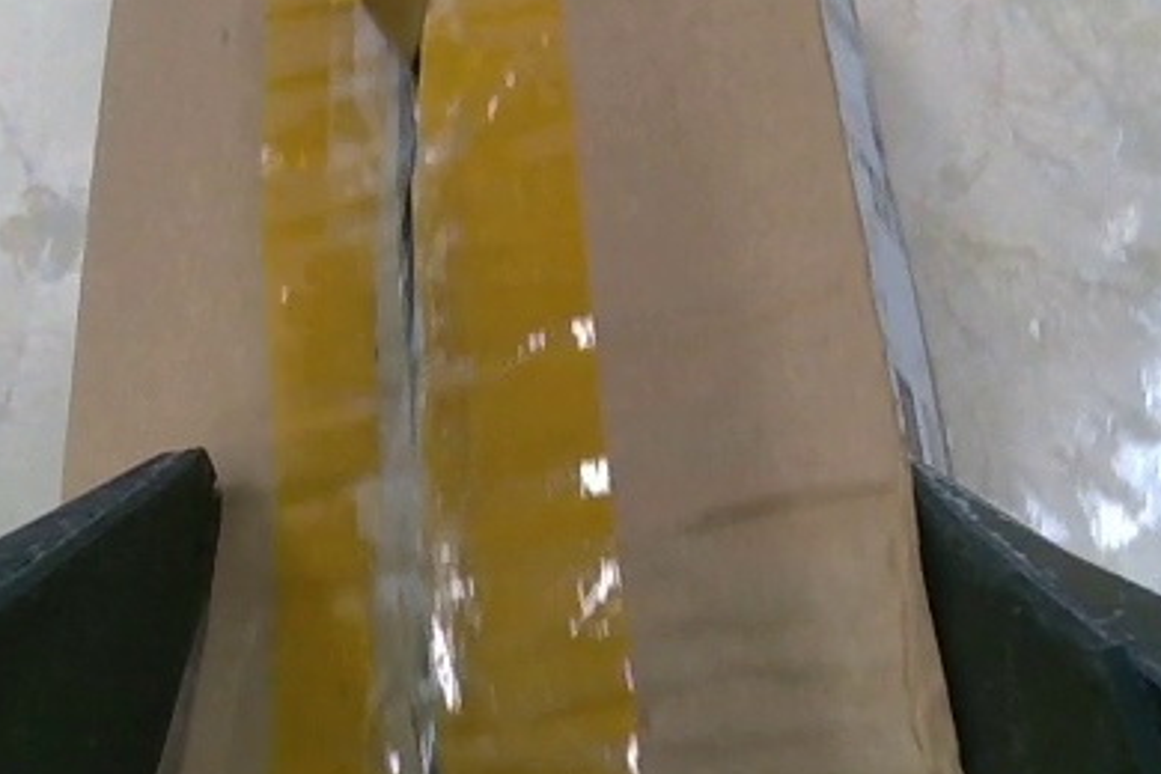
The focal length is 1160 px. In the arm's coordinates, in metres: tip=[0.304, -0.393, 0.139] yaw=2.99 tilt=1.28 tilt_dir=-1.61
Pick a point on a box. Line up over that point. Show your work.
Box: at (534, 331)
Spot straight below the gripper: (544, 486)
Error right in the picture ≈ 0.004 m
Error up in the picture ≈ 0.016 m
Picture right, in the arm's axes = (cos(yaw), sin(yaw)) = (cos(2.99), sin(2.99)) = (-0.989, 0.151)
Picture up, in the arm's axes = (-sin(yaw), cos(yaw)) = (-0.151, -0.989)
Move = error right × picture right + error up × picture up = 0.004 × (-0.989, 0.151) + 0.016 × (-0.151, -0.989) = (-0.006, -0.015) m
Target = tip + move = (0.304, -0.393) + (-0.006, -0.015) = (0.298, -0.408) m
Length of the move = √((-0.006)² + (-0.015)²) = 0.016 m
Already lined up (within 0.02 m)? 0.016 < 0.02, so yes
